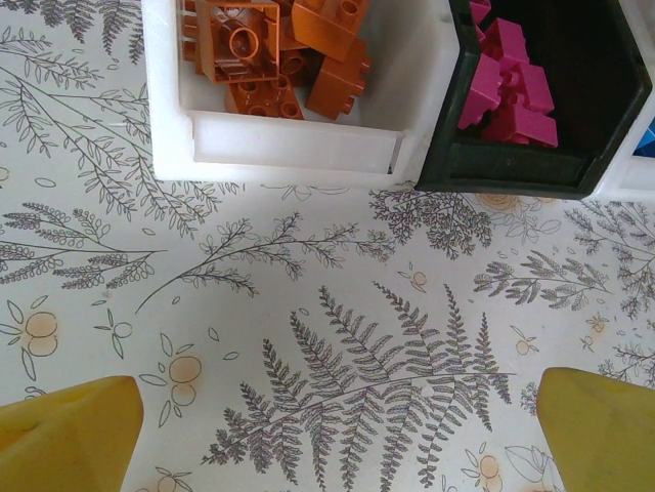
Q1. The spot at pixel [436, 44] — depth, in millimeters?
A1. It's roughly 169 mm from the lens.

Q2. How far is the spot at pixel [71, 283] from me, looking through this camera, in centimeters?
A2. 16.3 cm or so.

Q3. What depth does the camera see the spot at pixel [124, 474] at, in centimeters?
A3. Roughly 8.9 cm.

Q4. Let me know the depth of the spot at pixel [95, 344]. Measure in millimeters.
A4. Approximately 160 mm.

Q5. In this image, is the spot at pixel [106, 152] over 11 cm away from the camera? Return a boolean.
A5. true

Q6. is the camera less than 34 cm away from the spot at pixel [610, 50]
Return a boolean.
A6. true

